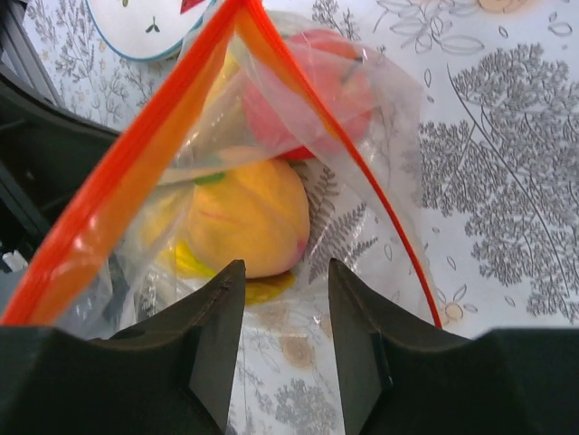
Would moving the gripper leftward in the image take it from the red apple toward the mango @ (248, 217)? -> yes
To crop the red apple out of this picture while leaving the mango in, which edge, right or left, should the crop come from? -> right
